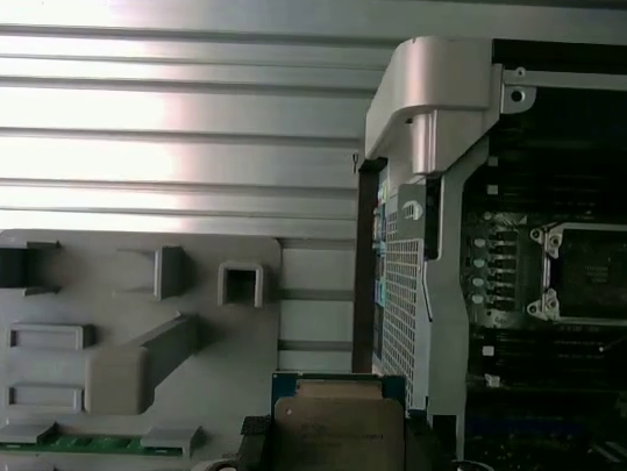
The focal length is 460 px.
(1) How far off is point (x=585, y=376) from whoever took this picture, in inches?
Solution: ~13.4 inches
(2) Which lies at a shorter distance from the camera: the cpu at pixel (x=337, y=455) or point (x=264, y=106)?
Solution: the cpu at pixel (x=337, y=455)
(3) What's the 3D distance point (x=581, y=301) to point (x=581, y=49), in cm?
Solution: ~21.3 centimetres
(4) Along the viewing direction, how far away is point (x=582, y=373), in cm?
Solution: ~34.0 centimetres
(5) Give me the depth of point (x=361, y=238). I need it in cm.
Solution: ~34.5 centimetres
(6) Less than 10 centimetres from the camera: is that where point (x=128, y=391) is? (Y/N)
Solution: N
